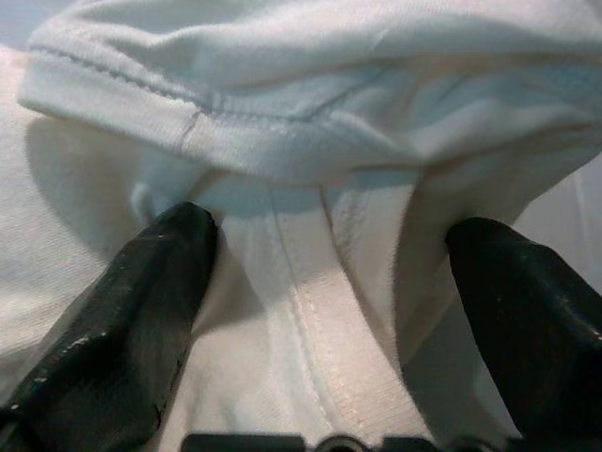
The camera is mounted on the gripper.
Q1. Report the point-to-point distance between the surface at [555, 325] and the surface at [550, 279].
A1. 9 mm.

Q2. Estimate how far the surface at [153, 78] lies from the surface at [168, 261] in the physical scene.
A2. 37 mm.

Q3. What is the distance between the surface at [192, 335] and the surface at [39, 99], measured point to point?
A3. 59 mm.

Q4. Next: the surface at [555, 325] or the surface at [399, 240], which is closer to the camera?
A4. The surface at [555, 325].

